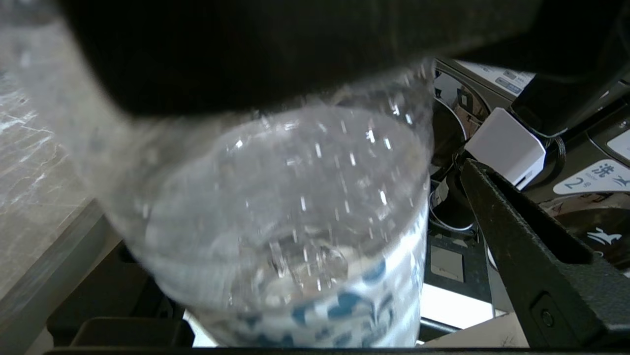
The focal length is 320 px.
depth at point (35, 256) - 0.235 m
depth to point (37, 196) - 0.258 m
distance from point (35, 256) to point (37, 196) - 0.051 m
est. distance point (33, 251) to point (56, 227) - 0.022 m
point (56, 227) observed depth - 0.252 m
